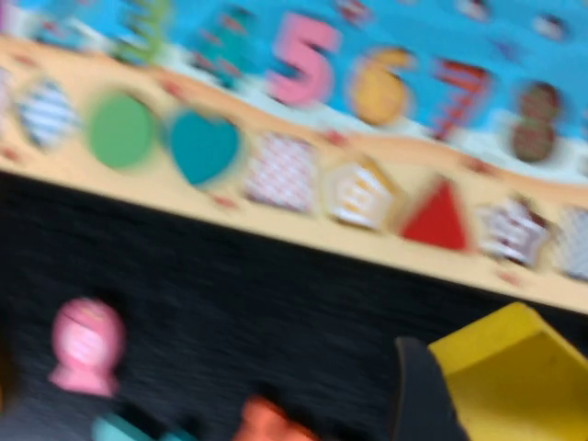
Which half of the picture (left or right) would you mask so that the teal heart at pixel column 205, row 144 stays visible?
=> right
Of the right or left border of the picture, which does the teal heart sit away from?
=> right
